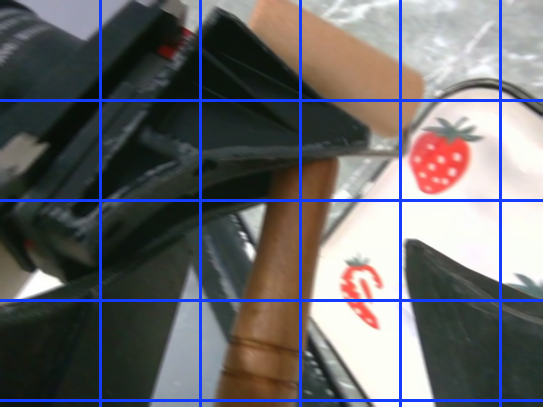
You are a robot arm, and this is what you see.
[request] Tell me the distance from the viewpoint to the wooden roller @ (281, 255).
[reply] 13.6 centimeters
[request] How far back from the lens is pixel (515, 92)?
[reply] 24.4 centimeters
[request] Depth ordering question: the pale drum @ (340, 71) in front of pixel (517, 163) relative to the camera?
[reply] Yes
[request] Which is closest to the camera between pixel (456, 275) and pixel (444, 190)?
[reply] Pixel (456, 275)
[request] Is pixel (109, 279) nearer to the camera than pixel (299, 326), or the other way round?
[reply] Pixel (109, 279)
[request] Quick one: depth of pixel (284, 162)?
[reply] 14.4 centimeters
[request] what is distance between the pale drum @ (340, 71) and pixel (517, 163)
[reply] 17.5 centimeters
